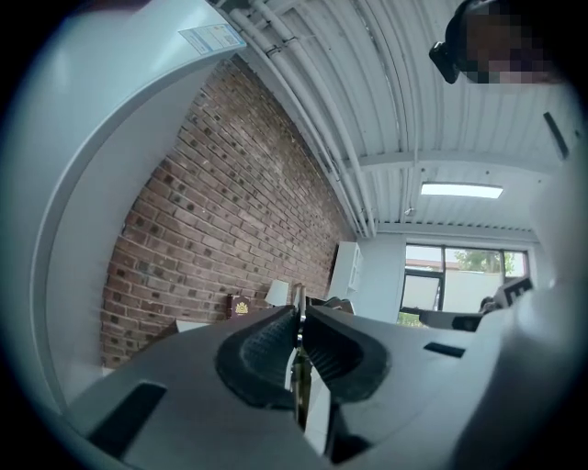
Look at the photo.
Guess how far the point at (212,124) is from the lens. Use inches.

The camera is 23.8 in from the point at (212,124).

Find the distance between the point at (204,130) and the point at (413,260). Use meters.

Roughly 3.879 m in a straight line.

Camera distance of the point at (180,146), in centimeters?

Estimated at 49.9 cm.

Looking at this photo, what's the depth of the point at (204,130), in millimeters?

It's 576 mm away.

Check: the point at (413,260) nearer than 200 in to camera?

Yep

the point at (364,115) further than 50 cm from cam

Yep

